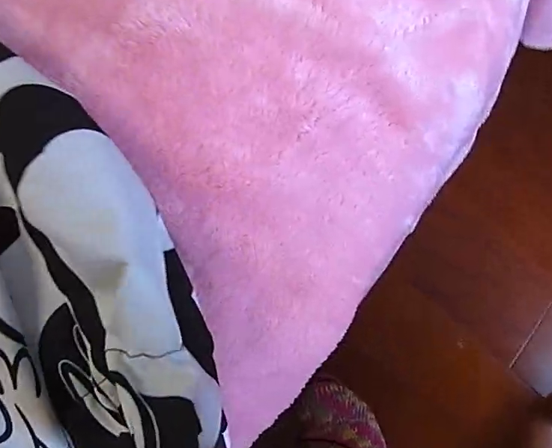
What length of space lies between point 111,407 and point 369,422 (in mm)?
555

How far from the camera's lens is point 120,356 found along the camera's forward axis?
10.2cm

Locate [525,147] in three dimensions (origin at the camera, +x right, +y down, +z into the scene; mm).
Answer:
(404, -140, 658)

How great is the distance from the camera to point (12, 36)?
0.14 m

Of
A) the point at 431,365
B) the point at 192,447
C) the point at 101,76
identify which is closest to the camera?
the point at 192,447

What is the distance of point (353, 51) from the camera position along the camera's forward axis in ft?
0.48

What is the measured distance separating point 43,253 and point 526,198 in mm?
706

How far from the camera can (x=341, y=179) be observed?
15.4 cm

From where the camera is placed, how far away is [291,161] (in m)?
0.15

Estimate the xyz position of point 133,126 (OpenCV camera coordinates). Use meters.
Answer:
(-0.044, -0.032, 0.141)

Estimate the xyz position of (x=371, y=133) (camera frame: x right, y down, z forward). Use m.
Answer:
(0.033, -0.032, 0.154)

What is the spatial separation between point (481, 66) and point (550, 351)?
63.2 cm

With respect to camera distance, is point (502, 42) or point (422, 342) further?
point (422, 342)

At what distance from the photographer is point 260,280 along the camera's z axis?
15.1cm

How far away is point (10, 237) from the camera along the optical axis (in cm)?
13.2

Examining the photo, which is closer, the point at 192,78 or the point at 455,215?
the point at 192,78

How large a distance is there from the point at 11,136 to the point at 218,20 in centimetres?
7.4

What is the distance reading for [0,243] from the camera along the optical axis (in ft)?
0.44

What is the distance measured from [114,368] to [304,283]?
7.4cm

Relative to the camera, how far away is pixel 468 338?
0.65m

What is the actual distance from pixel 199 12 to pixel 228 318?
0.10m

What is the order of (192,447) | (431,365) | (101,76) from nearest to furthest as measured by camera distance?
(192,447) < (101,76) < (431,365)

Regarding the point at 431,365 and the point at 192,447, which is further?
the point at 431,365
